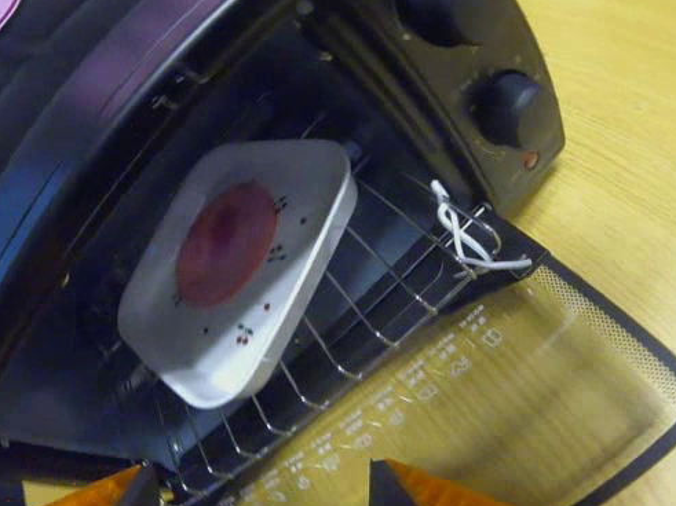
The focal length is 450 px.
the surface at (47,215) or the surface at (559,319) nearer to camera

the surface at (47,215)

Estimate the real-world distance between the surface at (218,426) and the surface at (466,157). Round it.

around 0.20 m

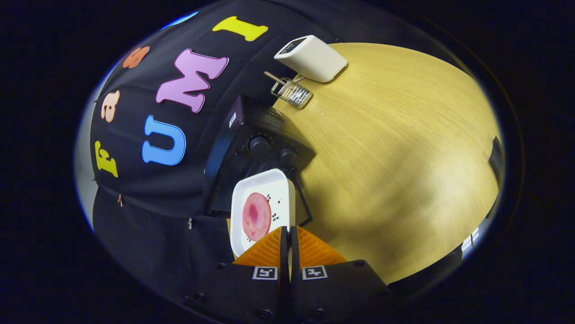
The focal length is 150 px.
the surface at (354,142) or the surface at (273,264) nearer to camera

the surface at (273,264)

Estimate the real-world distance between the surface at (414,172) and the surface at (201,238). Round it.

around 1.05 m

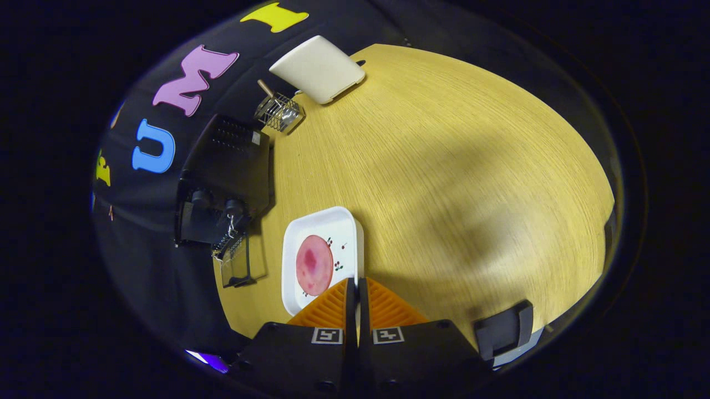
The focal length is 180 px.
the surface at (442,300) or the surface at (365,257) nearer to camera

the surface at (442,300)

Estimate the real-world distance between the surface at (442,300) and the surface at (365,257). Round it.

around 0.10 m

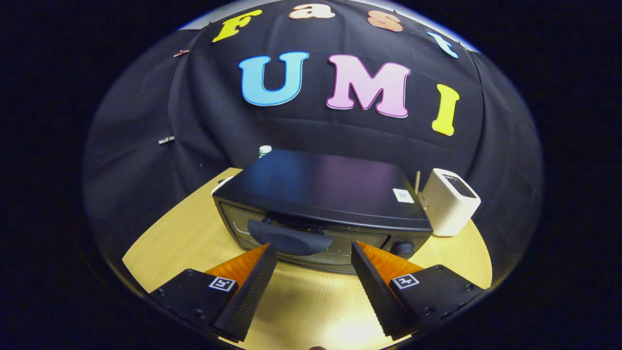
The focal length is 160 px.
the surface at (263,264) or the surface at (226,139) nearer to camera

the surface at (263,264)

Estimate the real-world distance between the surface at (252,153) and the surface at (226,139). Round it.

around 0.18 m

